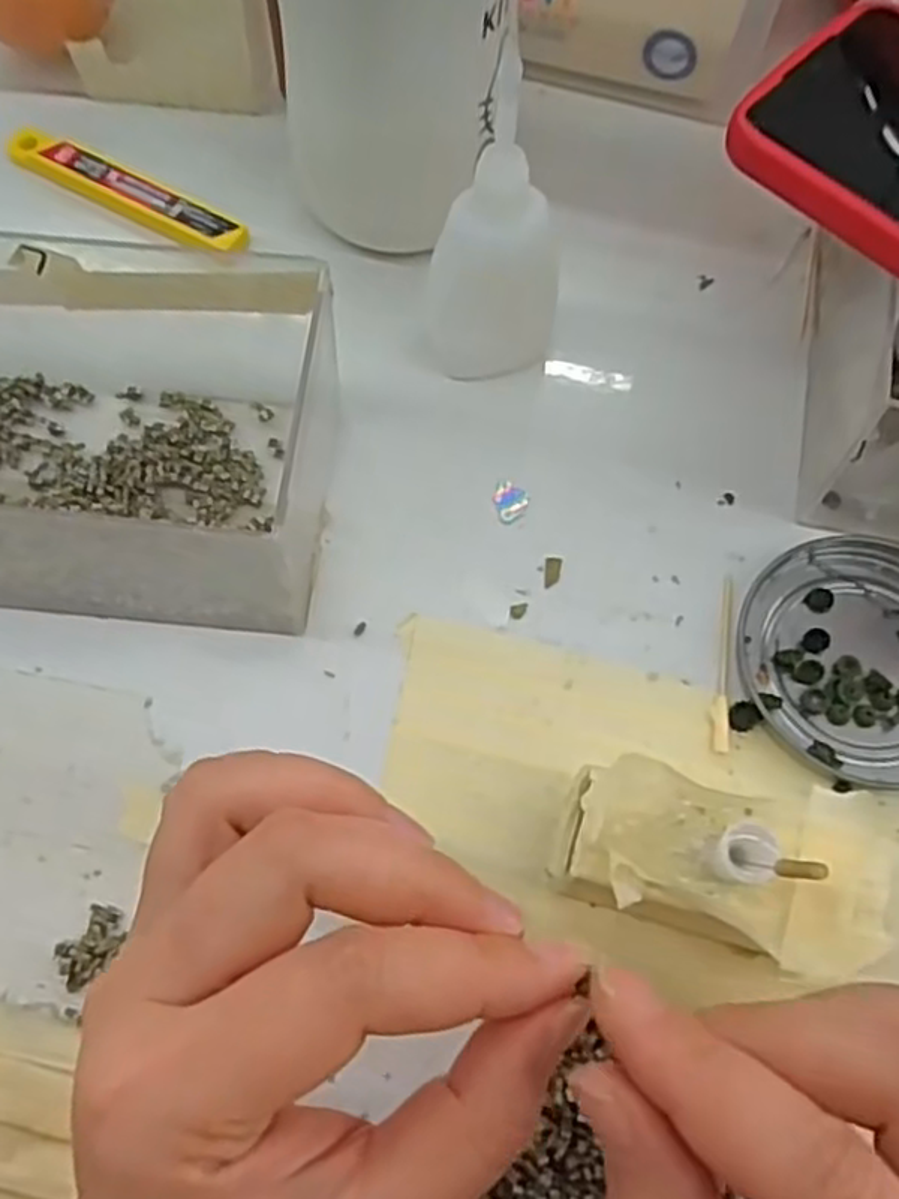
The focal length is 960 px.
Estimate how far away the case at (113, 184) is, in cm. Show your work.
Endpoints: (10, 136), (243, 249)
Actual span ≈ 9.7 cm
Span in pixels = √((243 − 10)² + (249 − 136)²) = 259 px
Distance = focal length × actual span ÷ span in pixels = 960 × 9.7 ÷ 259 = 36.0 cm
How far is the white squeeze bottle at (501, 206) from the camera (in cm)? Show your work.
Endpoints: (509, 39), (485, 379)
Actual span ≈ 10.5 cm
Span in pixels = √((509 − 485)² + (379 − 39)²) = 341 px
Distance = focal length × actual span ÷ span in pixels = 960 × 10.5 ÷ 341 = 29.6 cm
